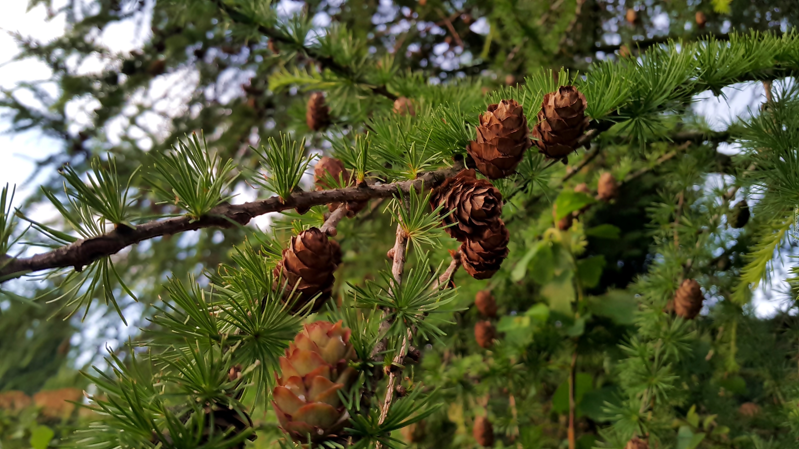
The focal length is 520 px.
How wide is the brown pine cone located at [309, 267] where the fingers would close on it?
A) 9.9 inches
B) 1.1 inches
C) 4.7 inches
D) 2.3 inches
B

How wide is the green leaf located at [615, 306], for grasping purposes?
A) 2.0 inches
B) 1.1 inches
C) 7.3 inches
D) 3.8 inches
B

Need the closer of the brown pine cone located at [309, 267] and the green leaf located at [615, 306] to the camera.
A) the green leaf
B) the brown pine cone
B

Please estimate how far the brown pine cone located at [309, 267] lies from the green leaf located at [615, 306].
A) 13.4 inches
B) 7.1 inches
A

